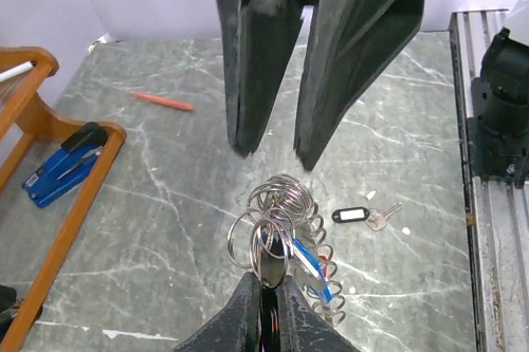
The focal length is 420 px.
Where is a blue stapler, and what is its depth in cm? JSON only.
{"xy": [62, 166], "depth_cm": 62.0}
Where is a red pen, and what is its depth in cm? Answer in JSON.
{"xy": [162, 103], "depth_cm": 72.5}
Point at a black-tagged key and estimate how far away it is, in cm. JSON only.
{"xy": [352, 216], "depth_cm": 54.2}
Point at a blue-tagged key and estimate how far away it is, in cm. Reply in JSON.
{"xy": [310, 274], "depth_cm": 14.8}
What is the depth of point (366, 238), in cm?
52.6
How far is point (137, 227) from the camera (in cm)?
58.8
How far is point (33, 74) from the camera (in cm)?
54.9
